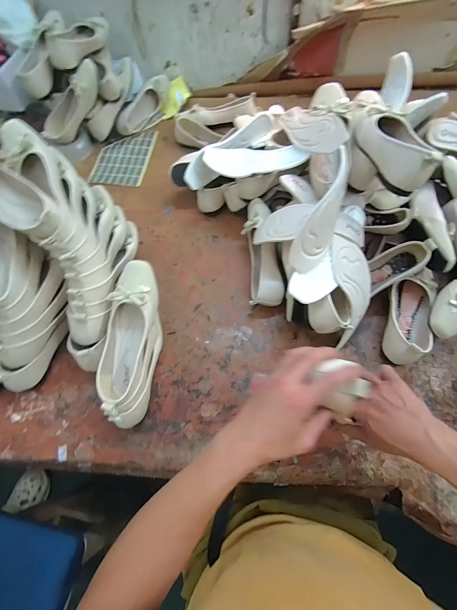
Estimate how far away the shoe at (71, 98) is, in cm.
79.9
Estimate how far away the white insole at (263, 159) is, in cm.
59.4
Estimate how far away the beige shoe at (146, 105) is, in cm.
91.7
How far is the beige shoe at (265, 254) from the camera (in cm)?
62.2
